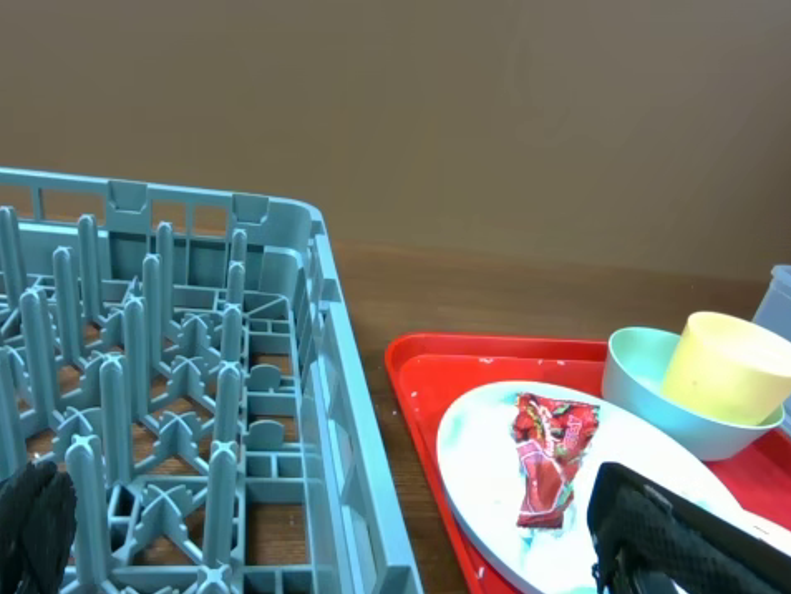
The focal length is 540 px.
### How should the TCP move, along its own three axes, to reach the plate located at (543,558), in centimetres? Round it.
Right 11 centimetres, down 17 centimetres, forward 12 centimetres

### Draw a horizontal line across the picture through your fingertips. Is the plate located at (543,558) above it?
No

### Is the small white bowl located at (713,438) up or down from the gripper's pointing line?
Down

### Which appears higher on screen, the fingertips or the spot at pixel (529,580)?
The fingertips

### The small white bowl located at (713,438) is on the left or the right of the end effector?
Right

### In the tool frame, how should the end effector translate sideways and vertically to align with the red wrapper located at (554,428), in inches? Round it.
Right 6 inches, down 6 inches

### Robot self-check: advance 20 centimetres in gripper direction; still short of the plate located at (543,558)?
No

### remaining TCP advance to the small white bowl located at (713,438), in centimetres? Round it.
21 centimetres

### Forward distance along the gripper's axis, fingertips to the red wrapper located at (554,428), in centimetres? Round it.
21 centimetres

